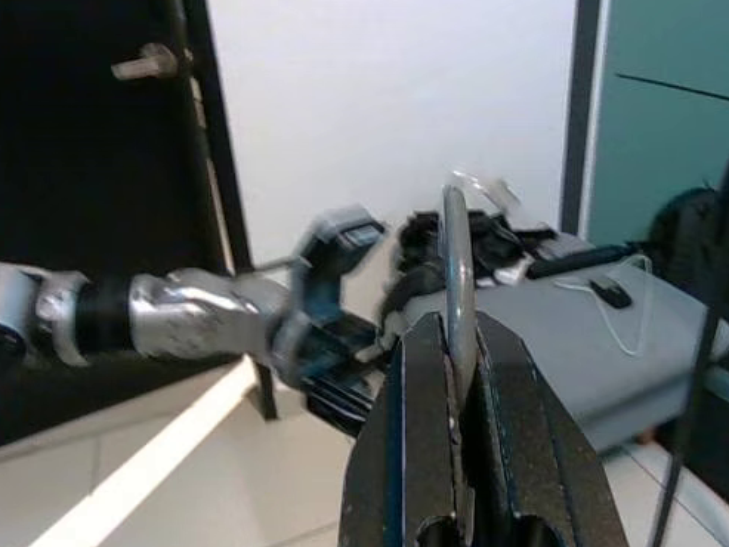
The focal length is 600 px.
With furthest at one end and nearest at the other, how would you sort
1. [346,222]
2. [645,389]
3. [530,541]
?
[645,389] → [346,222] → [530,541]

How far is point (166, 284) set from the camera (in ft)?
1.42

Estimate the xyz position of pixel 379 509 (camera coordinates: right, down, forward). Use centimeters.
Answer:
(0.2, 2.6, 6.7)

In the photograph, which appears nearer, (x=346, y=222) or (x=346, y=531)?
(x=346, y=531)

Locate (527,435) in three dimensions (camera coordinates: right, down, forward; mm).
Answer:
(21, 21, 75)

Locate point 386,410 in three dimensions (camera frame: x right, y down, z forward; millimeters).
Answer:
(3, 18, 79)

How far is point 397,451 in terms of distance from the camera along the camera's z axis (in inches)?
2.83

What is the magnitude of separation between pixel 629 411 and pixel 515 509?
952mm

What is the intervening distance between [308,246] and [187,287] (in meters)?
0.10

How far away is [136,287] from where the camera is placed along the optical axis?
0.43 m

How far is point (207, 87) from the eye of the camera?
3.809 ft

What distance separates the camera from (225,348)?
42.5 centimetres

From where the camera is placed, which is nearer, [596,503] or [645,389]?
[596,503]

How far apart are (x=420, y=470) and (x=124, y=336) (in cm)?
39.3

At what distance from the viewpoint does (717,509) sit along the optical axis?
3.312 feet

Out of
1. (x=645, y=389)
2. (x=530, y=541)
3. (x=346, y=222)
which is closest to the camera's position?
(x=530, y=541)

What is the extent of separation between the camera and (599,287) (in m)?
1.07

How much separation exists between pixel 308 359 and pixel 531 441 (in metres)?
0.33

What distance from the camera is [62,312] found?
1.331 feet

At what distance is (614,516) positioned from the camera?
0.07 m

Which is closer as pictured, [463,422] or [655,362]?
[463,422]

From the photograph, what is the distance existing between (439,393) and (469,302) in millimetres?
18

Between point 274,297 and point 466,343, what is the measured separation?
1.114 ft
